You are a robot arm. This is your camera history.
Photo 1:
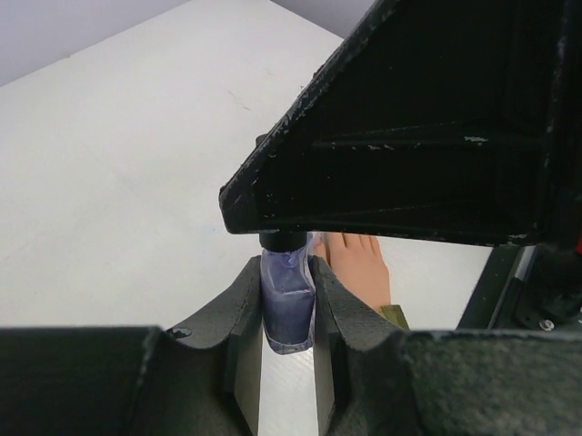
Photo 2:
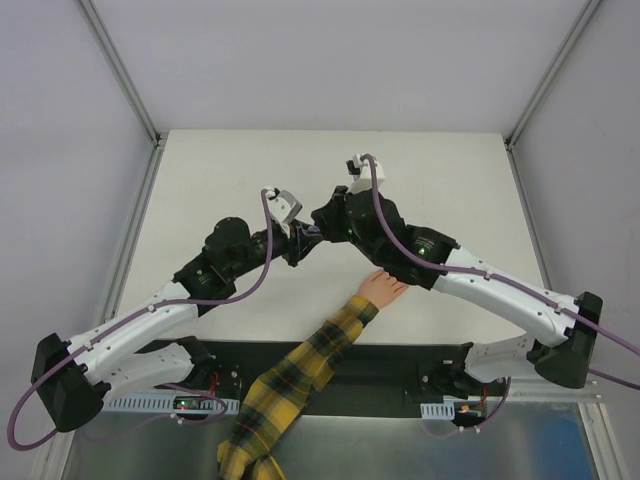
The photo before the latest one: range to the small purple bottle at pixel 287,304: 4 inches.
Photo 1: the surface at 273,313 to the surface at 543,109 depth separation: 2 inches.
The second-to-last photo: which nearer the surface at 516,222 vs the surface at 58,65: The surface at 516,222.
